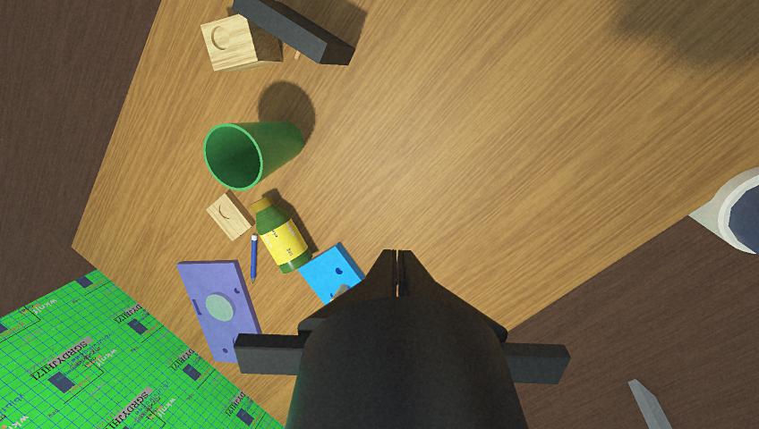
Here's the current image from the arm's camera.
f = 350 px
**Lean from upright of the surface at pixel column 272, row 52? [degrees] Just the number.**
0

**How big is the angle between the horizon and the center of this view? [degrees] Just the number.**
63

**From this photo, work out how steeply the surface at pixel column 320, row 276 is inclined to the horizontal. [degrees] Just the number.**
0

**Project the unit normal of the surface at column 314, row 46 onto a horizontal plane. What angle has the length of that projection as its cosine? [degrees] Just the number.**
90

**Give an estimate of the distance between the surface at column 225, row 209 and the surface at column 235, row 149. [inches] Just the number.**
5.7

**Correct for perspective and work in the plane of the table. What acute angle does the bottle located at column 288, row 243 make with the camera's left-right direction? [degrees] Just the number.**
62

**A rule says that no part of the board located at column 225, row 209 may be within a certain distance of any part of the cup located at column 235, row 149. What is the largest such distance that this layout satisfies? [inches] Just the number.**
4.0

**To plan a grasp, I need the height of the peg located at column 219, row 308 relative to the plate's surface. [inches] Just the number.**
0.3

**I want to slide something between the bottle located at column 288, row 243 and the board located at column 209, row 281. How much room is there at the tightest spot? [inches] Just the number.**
3.8

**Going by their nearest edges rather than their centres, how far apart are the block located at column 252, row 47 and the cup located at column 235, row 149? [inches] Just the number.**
2.5

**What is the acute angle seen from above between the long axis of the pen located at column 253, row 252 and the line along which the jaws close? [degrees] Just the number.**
82

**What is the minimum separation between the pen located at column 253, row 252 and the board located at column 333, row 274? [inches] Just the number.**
3.0

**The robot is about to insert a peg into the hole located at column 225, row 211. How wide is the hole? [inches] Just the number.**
1.0

